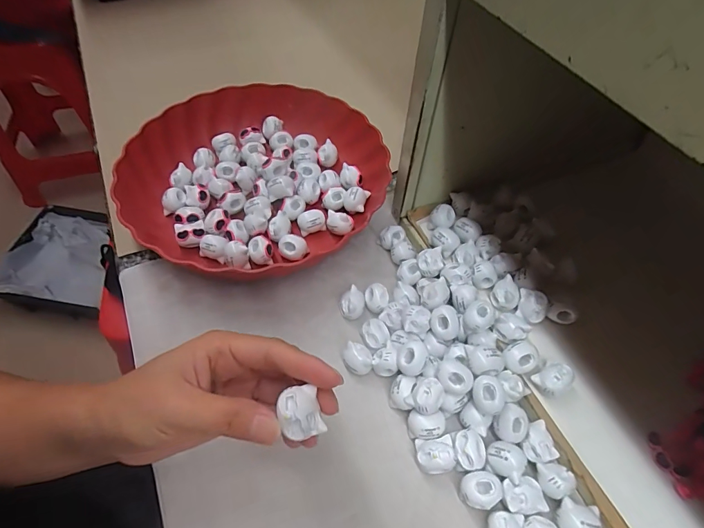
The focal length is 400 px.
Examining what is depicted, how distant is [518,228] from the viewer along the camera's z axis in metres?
0.362

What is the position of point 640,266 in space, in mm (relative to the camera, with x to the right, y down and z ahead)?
(324, 3, 446)

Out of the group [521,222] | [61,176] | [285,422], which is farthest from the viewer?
[61,176]

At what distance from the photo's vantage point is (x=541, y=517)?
24.8 centimetres

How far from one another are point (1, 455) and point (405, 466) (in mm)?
242

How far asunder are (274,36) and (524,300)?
63.3cm

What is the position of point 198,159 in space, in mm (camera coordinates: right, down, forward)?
(-158, -107, 407)

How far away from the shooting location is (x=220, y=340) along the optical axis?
21.5 centimetres

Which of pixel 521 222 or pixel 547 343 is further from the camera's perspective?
pixel 521 222

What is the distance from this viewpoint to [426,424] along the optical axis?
0.273 meters

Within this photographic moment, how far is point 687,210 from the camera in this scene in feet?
1.385

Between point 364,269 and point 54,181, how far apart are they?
1358 millimetres

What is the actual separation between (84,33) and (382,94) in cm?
71.2

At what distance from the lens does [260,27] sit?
2.152 feet

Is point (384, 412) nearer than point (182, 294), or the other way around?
point (384, 412)

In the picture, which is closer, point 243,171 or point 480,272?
point 480,272

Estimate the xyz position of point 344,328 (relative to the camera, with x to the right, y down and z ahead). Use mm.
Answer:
(-7, 54, 332)

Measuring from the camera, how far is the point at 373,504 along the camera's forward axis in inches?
10.27

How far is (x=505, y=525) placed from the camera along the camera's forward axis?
243mm

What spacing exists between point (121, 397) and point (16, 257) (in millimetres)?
1233

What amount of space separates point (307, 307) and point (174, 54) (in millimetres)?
594

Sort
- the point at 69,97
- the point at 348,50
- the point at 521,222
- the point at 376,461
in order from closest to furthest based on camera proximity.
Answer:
the point at 376,461 < the point at 521,222 < the point at 348,50 < the point at 69,97

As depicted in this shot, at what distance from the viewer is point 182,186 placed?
38.7 centimetres
